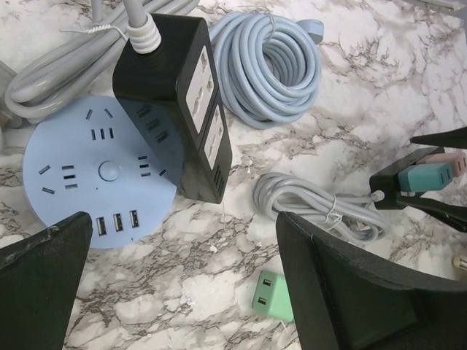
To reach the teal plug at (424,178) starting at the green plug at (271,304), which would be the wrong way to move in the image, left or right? left
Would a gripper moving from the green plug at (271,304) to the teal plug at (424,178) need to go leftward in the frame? no
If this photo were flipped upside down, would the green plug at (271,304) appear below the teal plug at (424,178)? no
